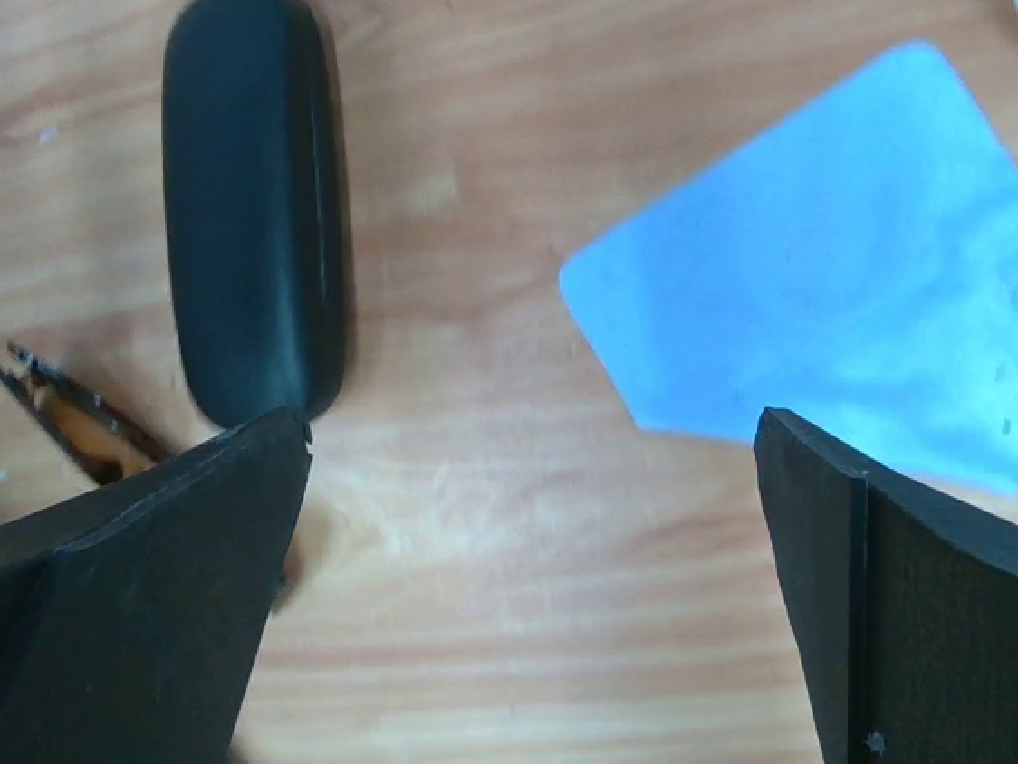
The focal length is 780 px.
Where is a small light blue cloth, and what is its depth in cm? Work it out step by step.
Pixel: (852, 285)
Endpoints: (737, 153), (947, 478)
Size in pixels = √((947 - 737)² + (478 - 153)²) = 387 px
Real size ≈ 12.2 cm
Distance = focal length · real size / size in pixels = 780 · 12.2 / 387 = 24.6 cm
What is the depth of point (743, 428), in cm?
25.7
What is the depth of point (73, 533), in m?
0.085
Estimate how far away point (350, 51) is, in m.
0.287
